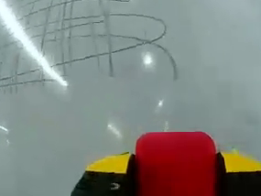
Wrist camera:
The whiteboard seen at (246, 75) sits 0.141 m from the camera.
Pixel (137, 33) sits 0.186 m from the camera.
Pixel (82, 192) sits 0.080 m from the camera.
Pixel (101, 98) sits 0.162 m from the camera.
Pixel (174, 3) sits 0.198 m from the camera.
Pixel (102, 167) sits 0.101 m from the camera.
